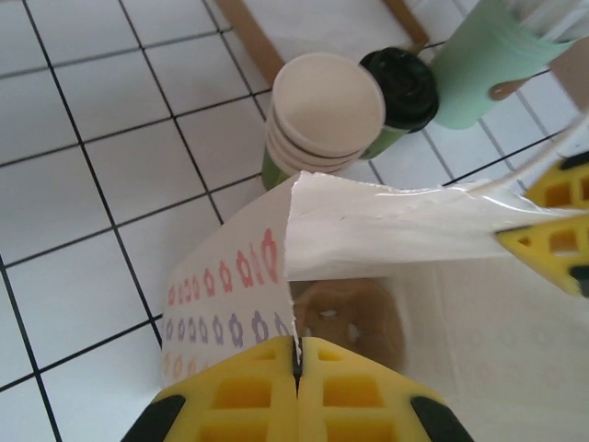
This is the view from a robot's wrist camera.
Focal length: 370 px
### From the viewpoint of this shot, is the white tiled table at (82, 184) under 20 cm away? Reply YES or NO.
NO.

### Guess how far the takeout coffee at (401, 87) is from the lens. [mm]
345 mm.

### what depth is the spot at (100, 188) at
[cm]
37 cm.

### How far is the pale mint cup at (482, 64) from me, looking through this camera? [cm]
41 cm.

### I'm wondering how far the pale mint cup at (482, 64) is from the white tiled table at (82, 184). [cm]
45 cm.

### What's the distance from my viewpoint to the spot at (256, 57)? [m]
0.45 m.

